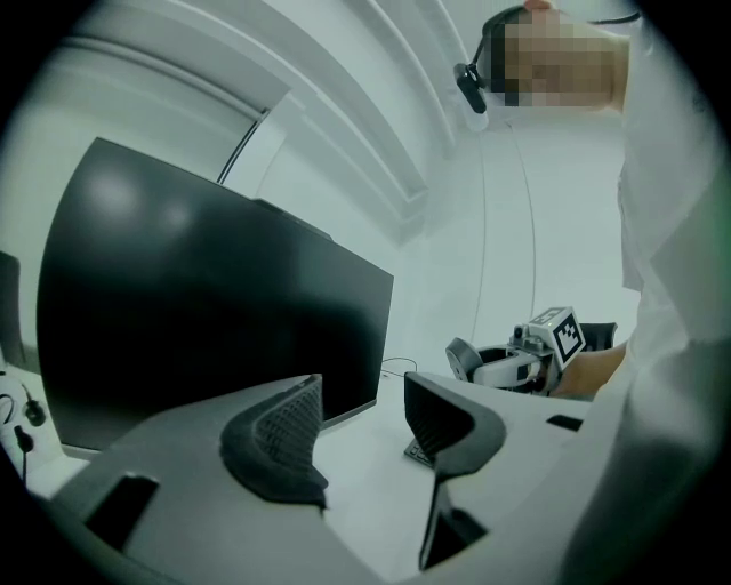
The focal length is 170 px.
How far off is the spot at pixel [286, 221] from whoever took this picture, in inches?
It's roughly 8.0 in from the lens.

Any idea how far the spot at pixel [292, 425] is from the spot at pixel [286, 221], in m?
approx 0.219 m

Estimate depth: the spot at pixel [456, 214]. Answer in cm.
Approximately 106.4 cm.

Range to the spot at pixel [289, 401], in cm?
Approximately 8.2 cm.

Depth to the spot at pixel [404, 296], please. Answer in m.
I'd estimate 1.146 m.

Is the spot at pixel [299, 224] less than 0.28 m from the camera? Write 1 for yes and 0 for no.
1

